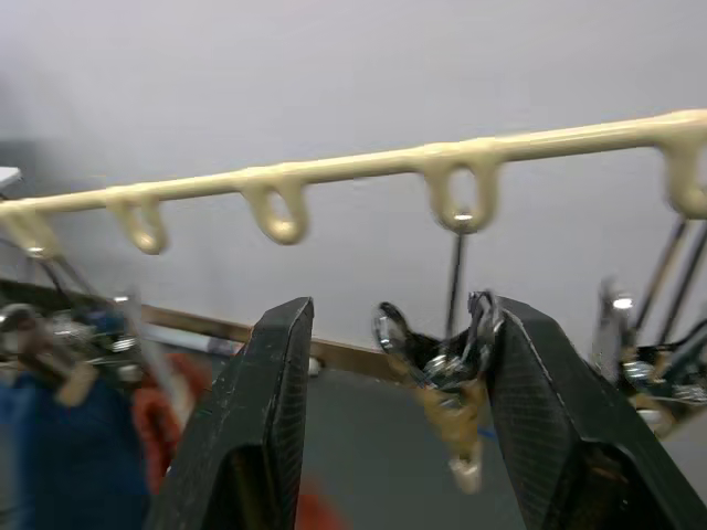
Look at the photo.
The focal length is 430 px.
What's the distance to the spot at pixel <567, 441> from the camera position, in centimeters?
6 cm.
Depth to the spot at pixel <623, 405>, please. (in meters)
0.06 m.
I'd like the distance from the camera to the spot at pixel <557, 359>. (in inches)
3 in.
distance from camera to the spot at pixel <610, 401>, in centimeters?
6 cm.
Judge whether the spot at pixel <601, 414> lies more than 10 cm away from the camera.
No.
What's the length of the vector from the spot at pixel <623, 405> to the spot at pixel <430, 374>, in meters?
0.04 m.
